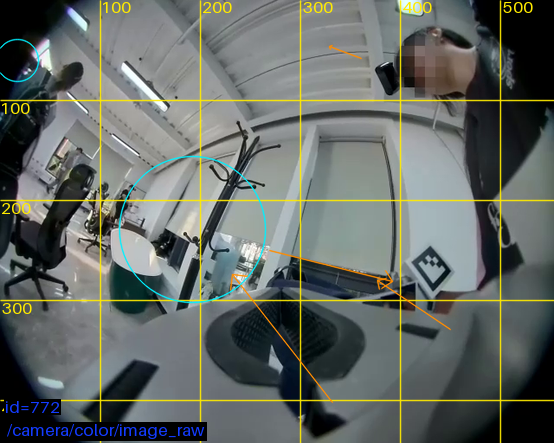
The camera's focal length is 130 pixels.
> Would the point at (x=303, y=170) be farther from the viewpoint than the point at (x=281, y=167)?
No.
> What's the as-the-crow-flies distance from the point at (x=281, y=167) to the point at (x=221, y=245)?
Roughly 4.1 feet.
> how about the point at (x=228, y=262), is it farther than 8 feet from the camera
No.
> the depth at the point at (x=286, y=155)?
Roughly 4.8 feet.
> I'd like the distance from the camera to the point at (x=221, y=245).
Roughly 5.4 feet.
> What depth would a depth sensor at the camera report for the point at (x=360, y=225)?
Roughly 3.0 feet.
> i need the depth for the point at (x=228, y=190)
Roughly 2.0 feet.
